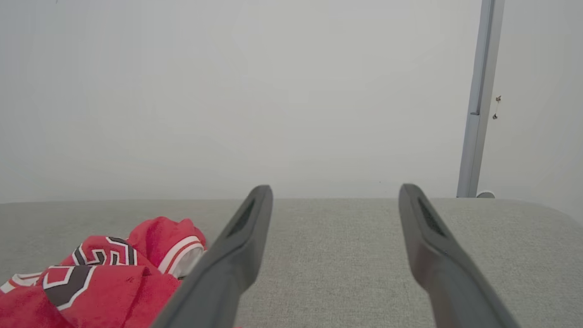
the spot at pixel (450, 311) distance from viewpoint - 7 centimeters.
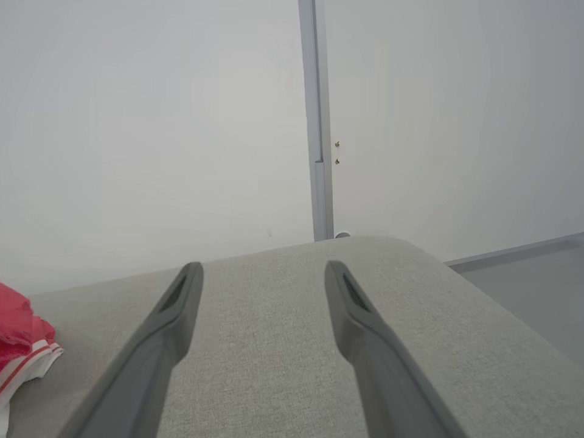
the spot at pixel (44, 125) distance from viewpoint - 48 centimeters.
